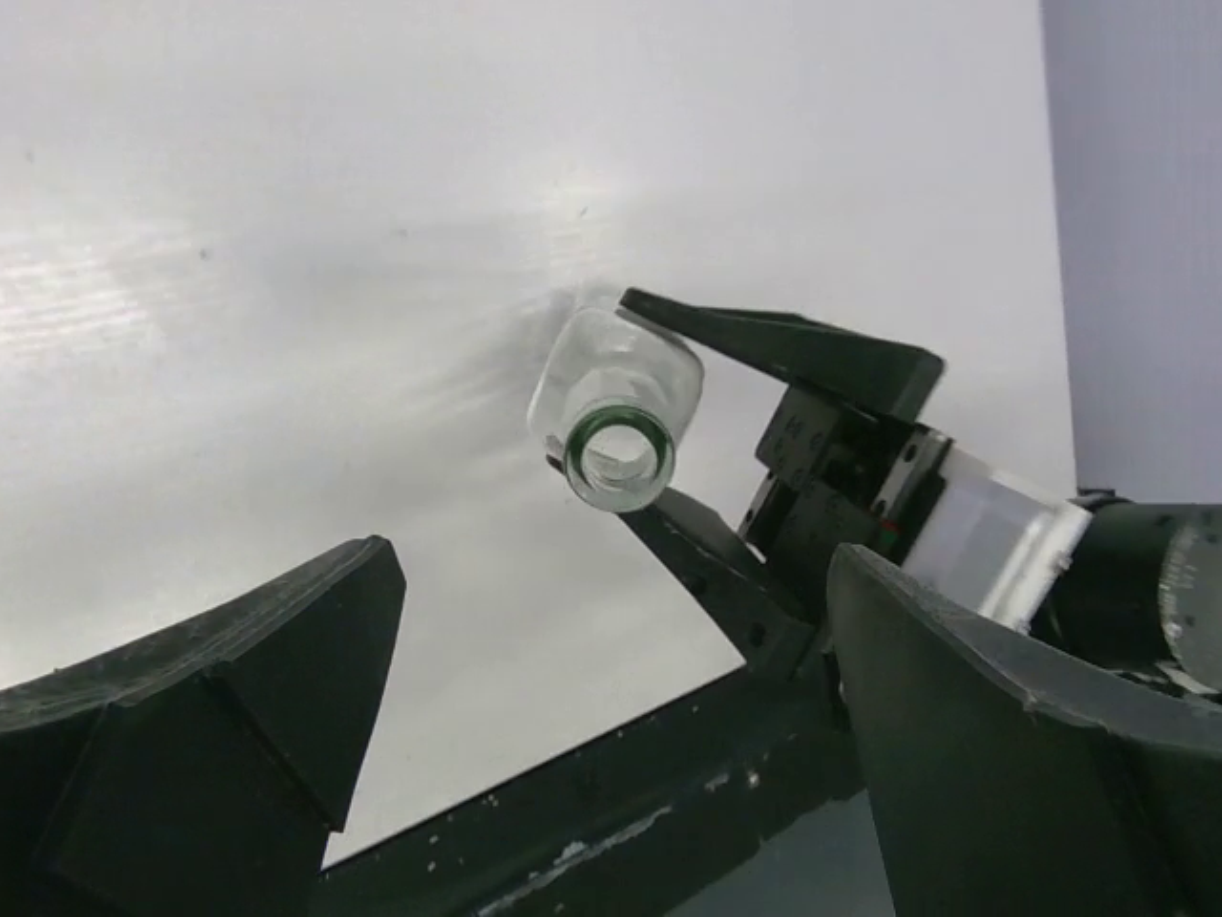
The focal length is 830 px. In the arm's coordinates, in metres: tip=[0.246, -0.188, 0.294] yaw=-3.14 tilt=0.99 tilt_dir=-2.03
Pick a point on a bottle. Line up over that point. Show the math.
Bottle: pixel (606, 459)
Going straight down, the gripper lands at: (295, 478)
Gap right in the picture ≈ 0.039 m
Gap up in the picture ≈ 0.015 m
Picture right, in the arm's axes = (cos(yaw), sin(yaw)) = (cos(-3.14), sin(-3.14)) = (-1.000, -0.002)
Picture up, in the arm's axes = (-sin(yaw), cos(yaw)) = (0.002, -1.000)
Move = gap right * picture right + gap up * picture up = 0.039 * (-1.000, -0.002) + 0.015 * (0.002, -1.000) = (-0.039, -0.015) m
New position = tip + move = (0.246, -0.188) + (-0.039, -0.015) = (0.207, -0.203) m
Distance to move = sqrt((-0.039)^2 + (-0.015)^2) = 0.042 m
Lined up already (within 0.02 m)? 0.042 >= 0.02, so no
